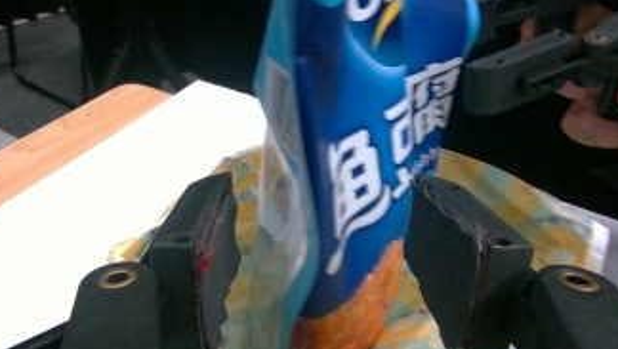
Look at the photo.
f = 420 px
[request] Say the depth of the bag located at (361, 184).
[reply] 13.9 cm.
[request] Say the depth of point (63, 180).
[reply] 32.0 cm.
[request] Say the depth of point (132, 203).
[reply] 31.1 cm.
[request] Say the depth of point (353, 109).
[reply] 12.5 cm.
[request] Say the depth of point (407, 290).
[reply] 23.3 cm.
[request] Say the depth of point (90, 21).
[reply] 124.1 cm.
